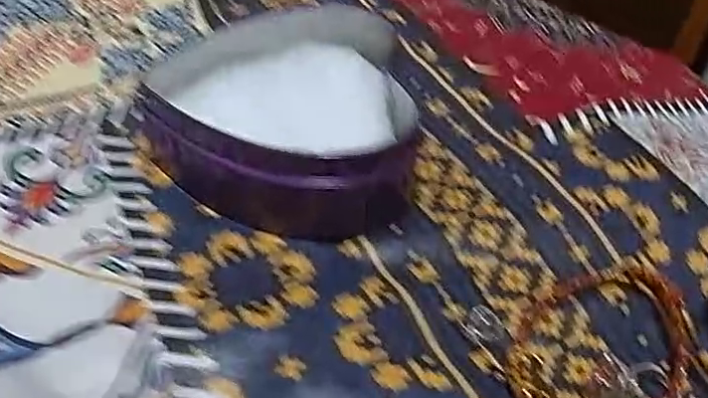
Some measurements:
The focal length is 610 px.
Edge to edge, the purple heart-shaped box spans 0.088 metres.
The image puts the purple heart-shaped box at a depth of 0.183 metres.
